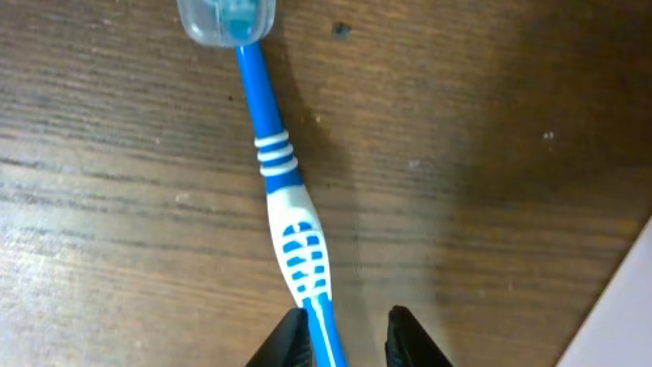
### What's the depth of the surface at (x=576, y=96) in this frame (inches)?
The camera is 4.0 in from the surface at (x=576, y=96).

### How far back from the lens is the surface at (x=81, y=9) (inches)?
The depth is 3.9 in.

### So how far away from us is the surface at (x=46, y=245) in this picture (inches)?
Its depth is about 5.0 in.

### What's the camera's distance to the surface at (x=449, y=75) (inches)?
It's 4.0 in away.

### How far away does the surface at (x=512, y=168) sit from the point where this was shot (inches)?
It's roughly 4.4 in from the lens.

### How far off is the surface at (x=622, y=59) from whoever took this picture (inches)?
It's about 3.8 in away.

### How far away from the viewer does the surface at (x=432, y=147) sit (inches)?
Somewhere near 4.3 in.

